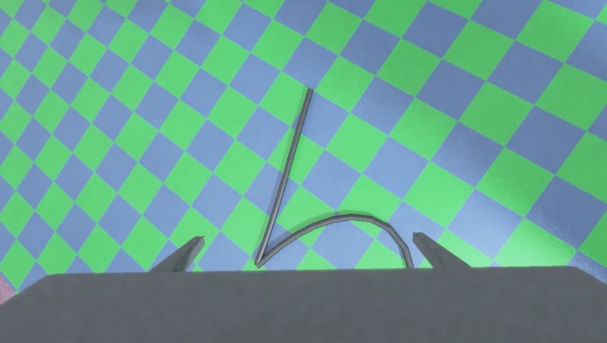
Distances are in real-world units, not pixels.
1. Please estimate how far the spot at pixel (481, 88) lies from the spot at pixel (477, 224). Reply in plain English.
distance from the spot at pixel (481, 88) to the spot at pixel (477, 224) is roughly 12.5 centimeters
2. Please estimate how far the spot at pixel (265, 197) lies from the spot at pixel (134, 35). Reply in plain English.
distance from the spot at pixel (265, 197) to the spot at pixel (134, 35) is roughly 27.4 centimeters
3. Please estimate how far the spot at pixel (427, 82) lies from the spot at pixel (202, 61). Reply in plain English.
distance from the spot at pixel (427, 82) to the spot at pixel (202, 61) is roughly 25.1 centimeters
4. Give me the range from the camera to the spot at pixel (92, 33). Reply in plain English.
The spot at pixel (92, 33) appears at a camera distance of 38.5 centimeters.
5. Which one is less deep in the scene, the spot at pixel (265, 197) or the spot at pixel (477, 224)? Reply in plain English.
In the comparison between the spot at pixel (265, 197) and the spot at pixel (477, 224), the closer to the camera is the spot at pixel (477, 224).
